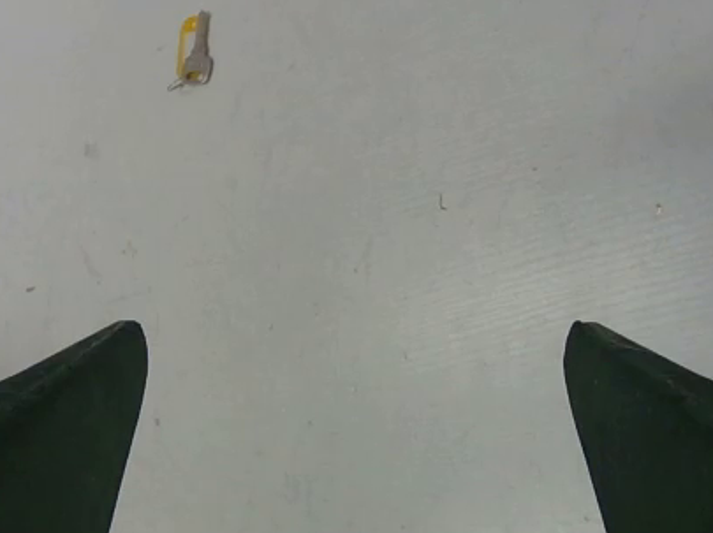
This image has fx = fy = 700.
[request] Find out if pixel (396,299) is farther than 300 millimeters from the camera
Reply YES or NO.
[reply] YES
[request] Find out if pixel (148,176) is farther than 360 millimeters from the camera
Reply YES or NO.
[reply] YES
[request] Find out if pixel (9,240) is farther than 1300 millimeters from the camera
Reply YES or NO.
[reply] NO
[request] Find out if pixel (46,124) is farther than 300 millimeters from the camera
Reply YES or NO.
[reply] YES
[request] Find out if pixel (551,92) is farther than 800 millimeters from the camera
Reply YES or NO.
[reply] NO
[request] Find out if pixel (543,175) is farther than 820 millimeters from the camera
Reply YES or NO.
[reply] NO
